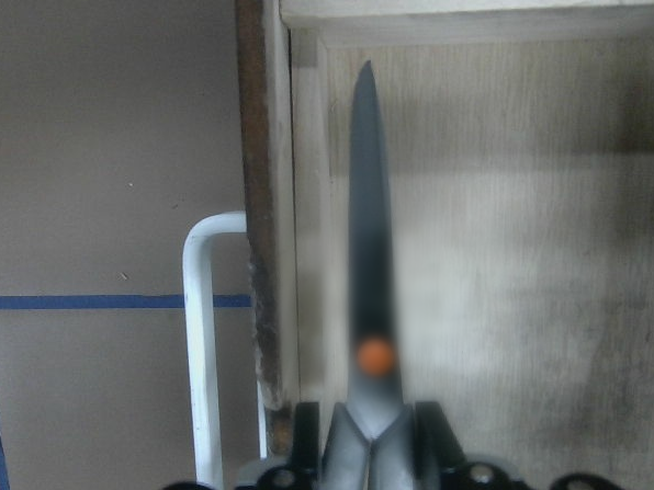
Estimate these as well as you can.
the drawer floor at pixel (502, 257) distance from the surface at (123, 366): 0.29 m
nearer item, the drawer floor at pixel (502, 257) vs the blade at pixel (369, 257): the blade
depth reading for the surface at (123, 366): 0.38 m
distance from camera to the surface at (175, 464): 0.39 m
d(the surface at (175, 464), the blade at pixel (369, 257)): 0.32 m
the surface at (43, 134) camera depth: 0.35 m
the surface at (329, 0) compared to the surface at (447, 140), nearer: the surface at (329, 0)
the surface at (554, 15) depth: 0.17 m
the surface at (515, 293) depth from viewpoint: 0.22 m
